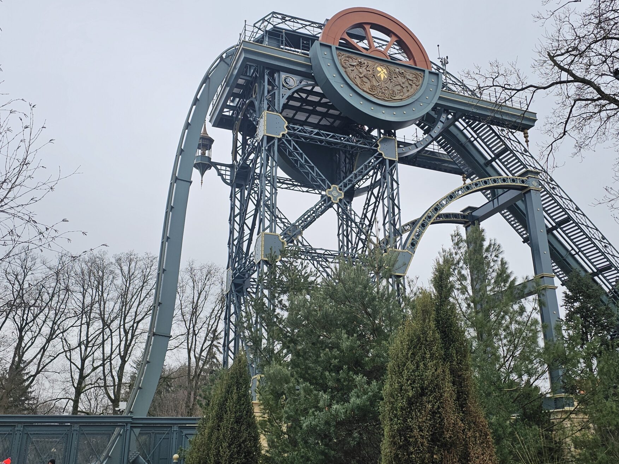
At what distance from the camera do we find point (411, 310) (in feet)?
37.5

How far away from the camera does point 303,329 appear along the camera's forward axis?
12.9 metres

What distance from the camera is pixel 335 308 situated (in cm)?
1275

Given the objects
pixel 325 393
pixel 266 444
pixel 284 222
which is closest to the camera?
pixel 325 393

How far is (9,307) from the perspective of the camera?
15.7 ft

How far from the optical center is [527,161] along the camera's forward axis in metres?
25.4

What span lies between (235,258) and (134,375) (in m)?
13.9

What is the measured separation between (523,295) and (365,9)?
14078 millimetres

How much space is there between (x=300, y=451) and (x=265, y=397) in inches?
80.4

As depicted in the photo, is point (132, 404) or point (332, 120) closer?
point (132, 404)

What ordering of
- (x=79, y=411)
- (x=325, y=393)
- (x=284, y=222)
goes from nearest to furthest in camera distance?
(x=325, y=393) < (x=284, y=222) < (x=79, y=411)

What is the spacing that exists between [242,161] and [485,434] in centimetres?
1754

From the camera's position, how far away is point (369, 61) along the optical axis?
2252 cm

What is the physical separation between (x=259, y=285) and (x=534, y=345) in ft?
27.8

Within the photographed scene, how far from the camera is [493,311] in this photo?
517 inches

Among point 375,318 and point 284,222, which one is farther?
point 284,222

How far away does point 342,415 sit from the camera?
36.7 feet

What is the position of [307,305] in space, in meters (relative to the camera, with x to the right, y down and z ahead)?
(-0.04, 1.62, 13.09)

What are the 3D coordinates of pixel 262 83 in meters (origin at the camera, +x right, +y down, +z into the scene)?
(-1.76, -5.53, 22.09)

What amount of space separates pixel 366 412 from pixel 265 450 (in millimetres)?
3616

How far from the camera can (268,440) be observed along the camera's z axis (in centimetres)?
1356

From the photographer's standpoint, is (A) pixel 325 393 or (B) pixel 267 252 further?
(B) pixel 267 252

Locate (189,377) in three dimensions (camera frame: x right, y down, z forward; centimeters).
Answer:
(-691, 844, 3452)
